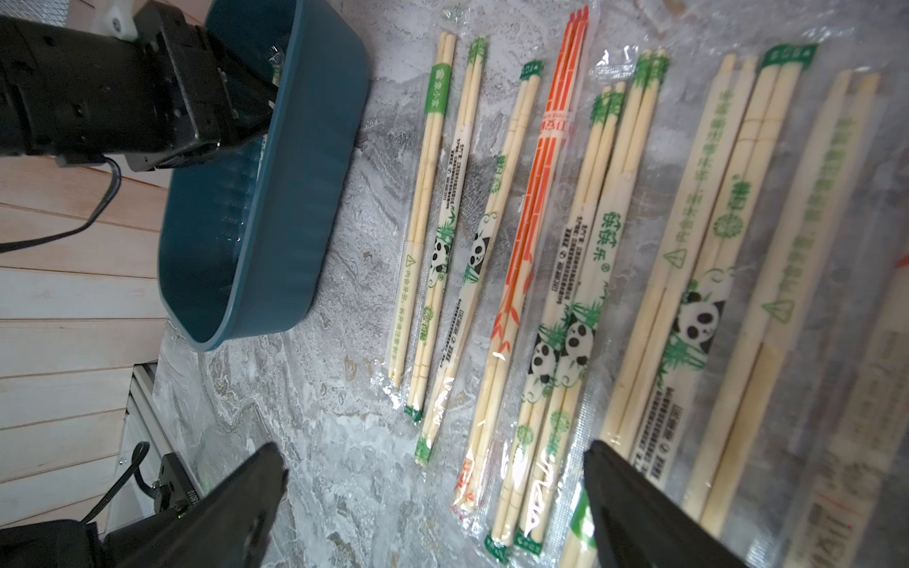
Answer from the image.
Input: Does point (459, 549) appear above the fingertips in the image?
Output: no
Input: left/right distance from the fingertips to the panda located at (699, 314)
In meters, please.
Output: right by 0.092 meters
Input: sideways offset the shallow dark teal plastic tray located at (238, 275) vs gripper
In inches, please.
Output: left by 4.7 inches
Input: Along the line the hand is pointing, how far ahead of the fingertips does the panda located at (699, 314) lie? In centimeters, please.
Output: approximately 3.5 centimeters
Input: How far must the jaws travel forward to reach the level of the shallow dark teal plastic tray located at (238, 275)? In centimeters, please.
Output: approximately 10.5 centimeters
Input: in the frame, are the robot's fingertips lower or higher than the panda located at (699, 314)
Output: lower
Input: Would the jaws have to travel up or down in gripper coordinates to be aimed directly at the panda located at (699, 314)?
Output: up
